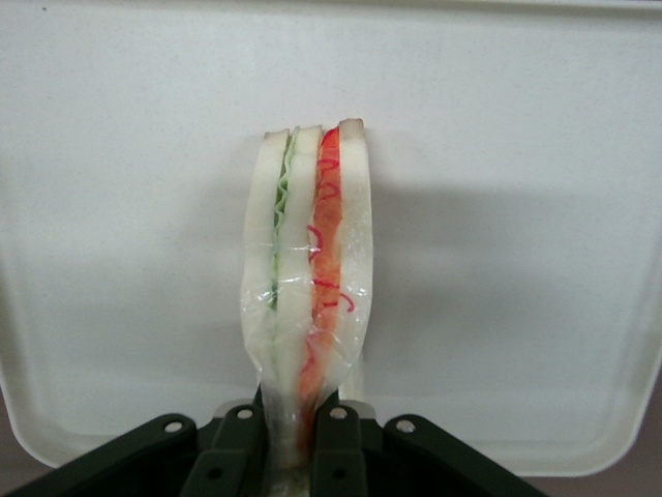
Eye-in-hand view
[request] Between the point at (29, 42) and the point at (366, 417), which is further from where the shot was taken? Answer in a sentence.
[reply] For the point at (366, 417) versus the point at (29, 42), the deeper object is the point at (29, 42).
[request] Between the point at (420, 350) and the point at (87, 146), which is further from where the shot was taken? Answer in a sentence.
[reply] For the point at (87, 146) versus the point at (420, 350), the deeper object is the point at (420, 350).
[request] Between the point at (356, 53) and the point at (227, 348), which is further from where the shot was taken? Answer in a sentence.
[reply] For the point at (227, 348) versus the point at (356, 53), the deeper object is the point at (227, 348).
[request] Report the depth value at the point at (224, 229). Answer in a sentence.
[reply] The point at (224, 229) lies at roughly 8.3 inches from the camera.
